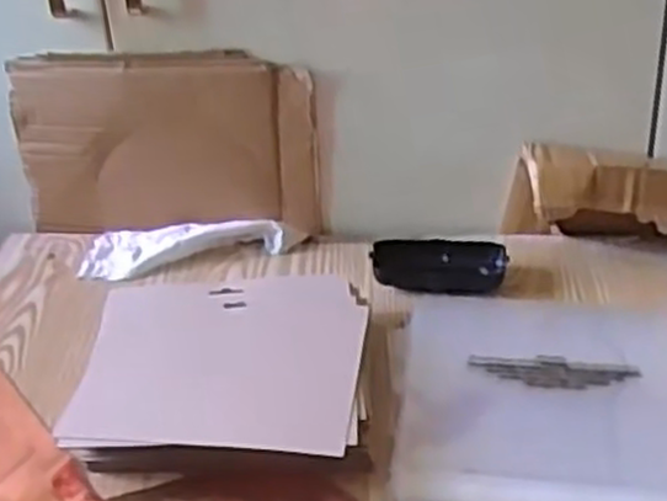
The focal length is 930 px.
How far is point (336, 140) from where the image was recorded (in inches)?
32.95

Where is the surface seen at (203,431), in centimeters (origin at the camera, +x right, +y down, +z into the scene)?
(-8.7, 12.0, 61.7)

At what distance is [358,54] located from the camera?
2.640 ft

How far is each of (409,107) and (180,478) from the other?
1.258ft

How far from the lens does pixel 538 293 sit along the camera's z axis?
2.568ft

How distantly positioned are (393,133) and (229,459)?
34.2cm

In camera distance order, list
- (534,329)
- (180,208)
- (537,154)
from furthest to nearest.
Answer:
1. (180,208)
2. (537,154)
3. (534,329)

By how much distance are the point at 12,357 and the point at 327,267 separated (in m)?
0.28

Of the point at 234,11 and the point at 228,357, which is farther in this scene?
the point at 234,11

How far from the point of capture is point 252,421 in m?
0.62

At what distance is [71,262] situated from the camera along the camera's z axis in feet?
2.81

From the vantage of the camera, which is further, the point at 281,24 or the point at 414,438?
the point at 281,24

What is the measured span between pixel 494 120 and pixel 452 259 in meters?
0.13

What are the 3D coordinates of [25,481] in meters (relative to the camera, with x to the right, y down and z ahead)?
(-0.208, 0.157, 0.615)

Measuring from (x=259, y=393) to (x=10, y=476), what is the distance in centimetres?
17.8

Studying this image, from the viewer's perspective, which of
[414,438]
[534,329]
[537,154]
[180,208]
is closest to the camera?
[414,438]

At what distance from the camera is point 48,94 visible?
2.724ft

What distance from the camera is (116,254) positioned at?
856mm

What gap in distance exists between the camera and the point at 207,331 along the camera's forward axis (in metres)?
0.69

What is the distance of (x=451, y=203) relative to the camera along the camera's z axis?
0.85 metres

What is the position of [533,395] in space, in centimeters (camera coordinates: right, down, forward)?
(13.8, 10.0, 66.7)

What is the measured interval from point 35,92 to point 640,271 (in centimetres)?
55.4
